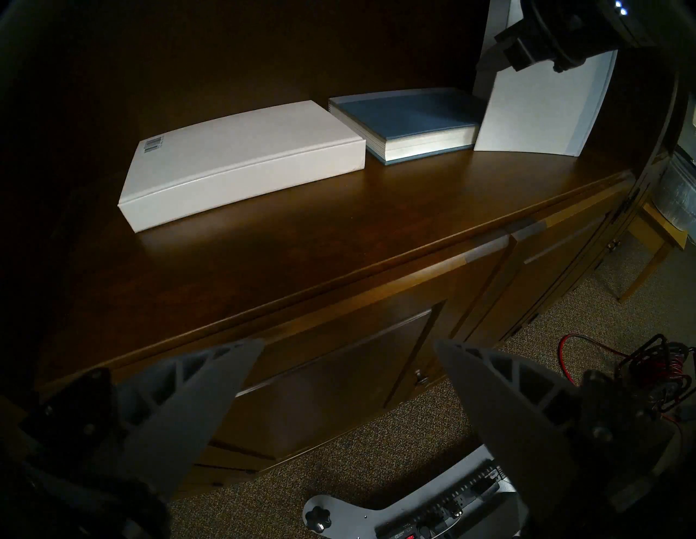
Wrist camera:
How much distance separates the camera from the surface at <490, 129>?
306 mm

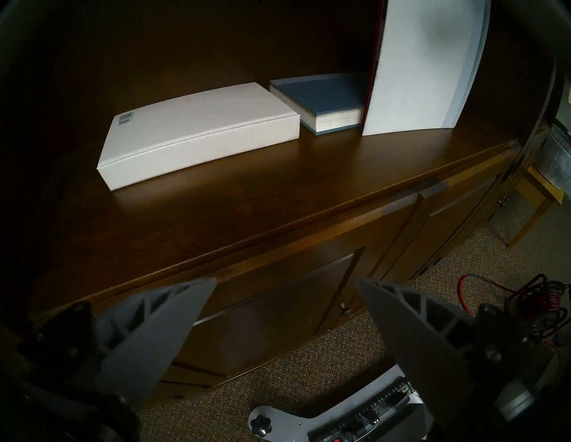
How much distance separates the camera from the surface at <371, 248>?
279 mm

